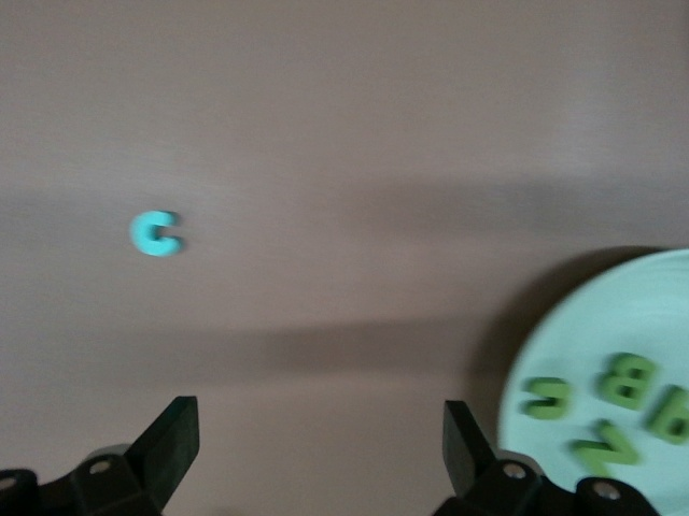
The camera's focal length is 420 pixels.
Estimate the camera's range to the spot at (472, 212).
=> 0.238 metres
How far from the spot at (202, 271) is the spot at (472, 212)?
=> 0.159 metres
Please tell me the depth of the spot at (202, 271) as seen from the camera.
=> 0.242 metres
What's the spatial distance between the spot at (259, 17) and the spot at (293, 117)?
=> 0.055 metres
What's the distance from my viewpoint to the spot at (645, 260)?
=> 0.212 metres
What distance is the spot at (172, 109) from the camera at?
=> 0.229 metres
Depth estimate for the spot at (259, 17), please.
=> 0.223 metres
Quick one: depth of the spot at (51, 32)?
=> 0.222 metres
